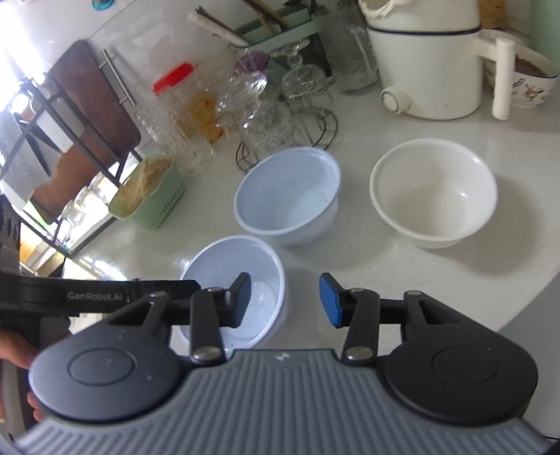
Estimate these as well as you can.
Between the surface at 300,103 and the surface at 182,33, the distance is 12.4 inches.
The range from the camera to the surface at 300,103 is 13.5 inches.
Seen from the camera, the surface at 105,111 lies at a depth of 16.1 inches.
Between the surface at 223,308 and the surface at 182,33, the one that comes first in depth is the surface at 223,308.
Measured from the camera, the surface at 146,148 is 22.4 inches away.
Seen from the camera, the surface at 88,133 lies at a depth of 15.7 inches.
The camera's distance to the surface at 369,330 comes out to 2.6 inches.
